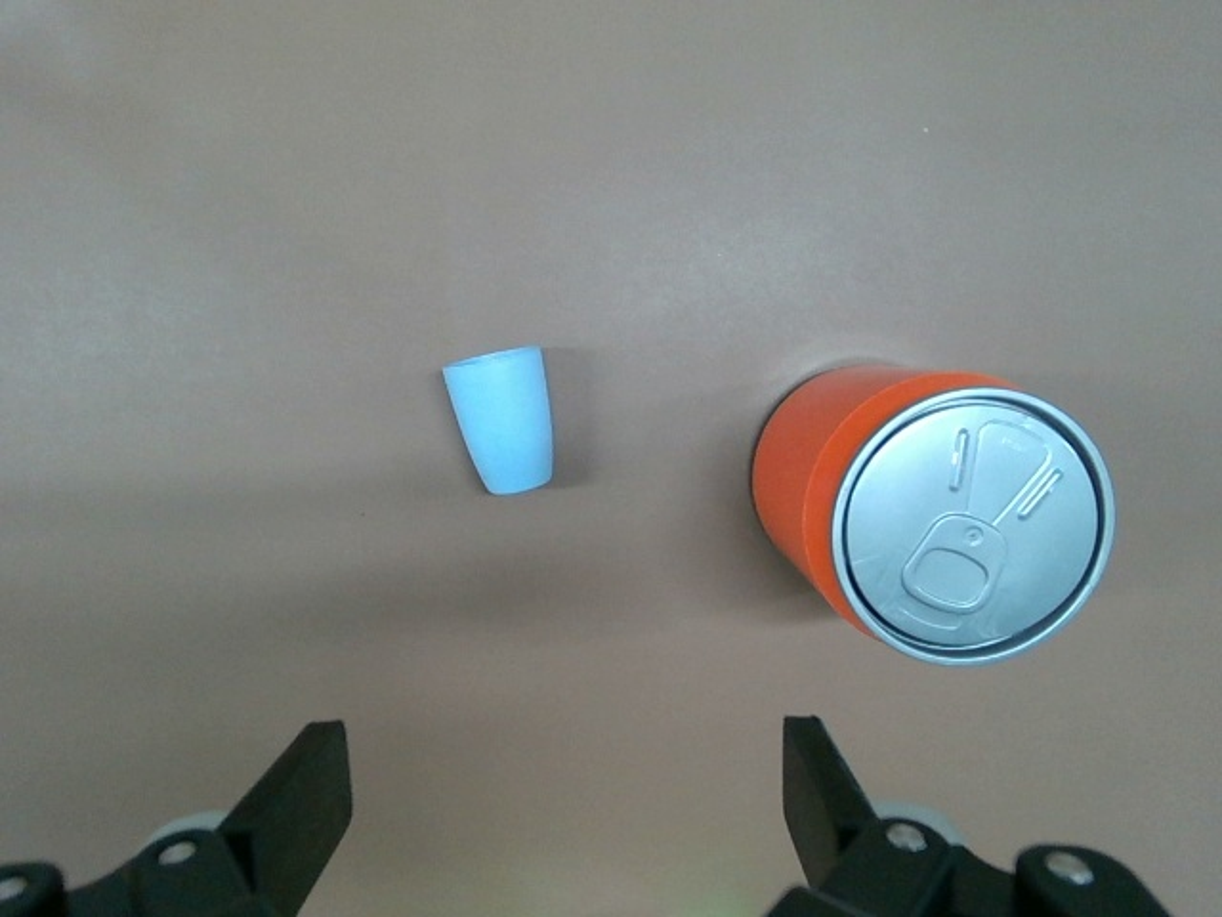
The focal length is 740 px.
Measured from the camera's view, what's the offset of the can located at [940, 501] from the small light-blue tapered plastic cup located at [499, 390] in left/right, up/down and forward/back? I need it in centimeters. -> Right by 27.6 centimeters / down by 7.7 centimeters / back by 14.0 centimeters
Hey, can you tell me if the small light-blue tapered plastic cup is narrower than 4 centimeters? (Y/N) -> N
